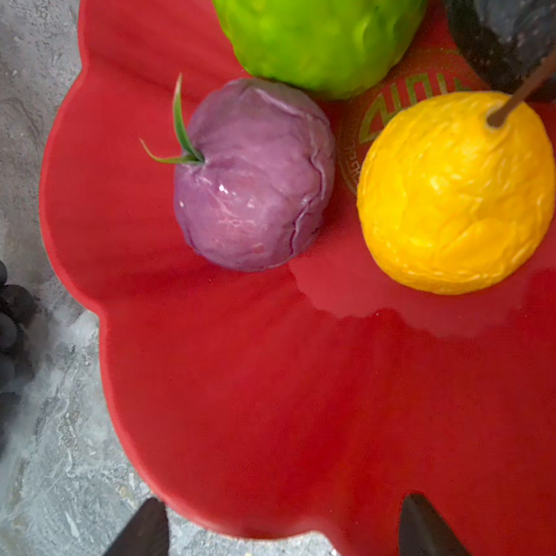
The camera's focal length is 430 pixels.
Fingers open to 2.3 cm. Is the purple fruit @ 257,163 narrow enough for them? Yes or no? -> no
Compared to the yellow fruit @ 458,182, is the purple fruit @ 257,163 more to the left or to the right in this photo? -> left
